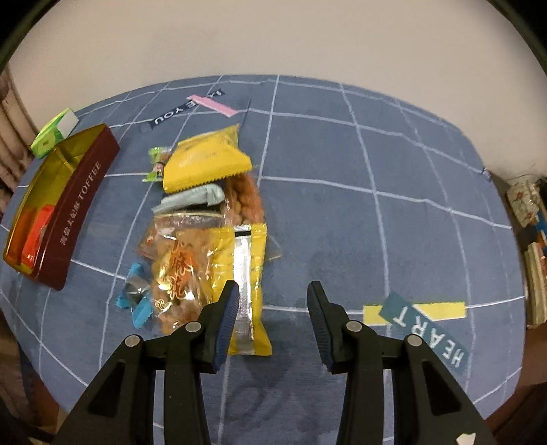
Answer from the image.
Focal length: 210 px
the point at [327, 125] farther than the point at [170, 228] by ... 11.1 centimetres.
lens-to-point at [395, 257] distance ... 17.3 centimetres.
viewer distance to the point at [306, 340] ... 14.2 centimetres.
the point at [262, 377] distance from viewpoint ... 12.8 centimetres.
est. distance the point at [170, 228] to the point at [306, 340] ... 13.1 centimetres.
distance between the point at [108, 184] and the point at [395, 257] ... 34.5 centimetres.
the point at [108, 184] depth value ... 21.2 centimetres.
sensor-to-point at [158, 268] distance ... 12.6 centimetres.
